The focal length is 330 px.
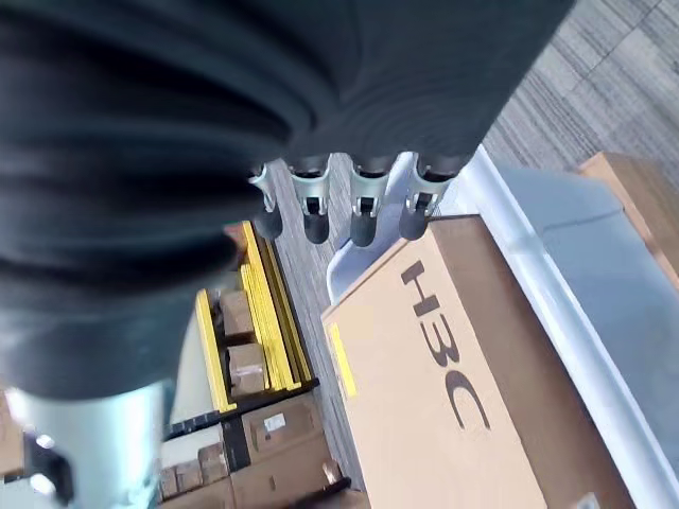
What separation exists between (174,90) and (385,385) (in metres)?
0.390

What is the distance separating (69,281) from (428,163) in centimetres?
10.3

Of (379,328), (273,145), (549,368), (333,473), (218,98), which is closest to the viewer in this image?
(218,98)

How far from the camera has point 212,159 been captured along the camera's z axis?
8.4cm

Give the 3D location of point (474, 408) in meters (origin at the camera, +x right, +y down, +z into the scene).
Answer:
(0.130, 0.118, 0.286)

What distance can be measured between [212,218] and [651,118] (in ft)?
2.430

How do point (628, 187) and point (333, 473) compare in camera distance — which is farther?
point (333, 473)

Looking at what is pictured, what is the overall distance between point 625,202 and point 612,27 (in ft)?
1.113

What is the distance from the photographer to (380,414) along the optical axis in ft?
1.376

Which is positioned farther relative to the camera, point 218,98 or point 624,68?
point 624,68

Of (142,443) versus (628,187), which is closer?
(142,443)

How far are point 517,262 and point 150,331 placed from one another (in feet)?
0.943

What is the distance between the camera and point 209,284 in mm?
101

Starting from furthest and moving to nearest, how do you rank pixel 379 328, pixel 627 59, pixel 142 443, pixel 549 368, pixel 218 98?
pixel 627 59 > pixel 379 328 > pixel 549 368 > pixel 142 443 > pixel 218 98

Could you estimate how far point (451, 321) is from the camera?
295 millimetres

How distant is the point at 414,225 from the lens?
0.568 ft

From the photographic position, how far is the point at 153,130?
0.075 meters

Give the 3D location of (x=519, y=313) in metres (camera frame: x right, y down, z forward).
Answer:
(0.172, 0.037, 0.293)

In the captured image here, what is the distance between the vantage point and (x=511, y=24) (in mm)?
79

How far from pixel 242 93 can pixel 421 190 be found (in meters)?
0.080

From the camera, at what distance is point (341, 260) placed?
1.775 ft

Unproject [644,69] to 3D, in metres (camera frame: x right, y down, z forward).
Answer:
(0.513, -0.321, 0.522)

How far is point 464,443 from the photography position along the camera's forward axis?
0.301 meters
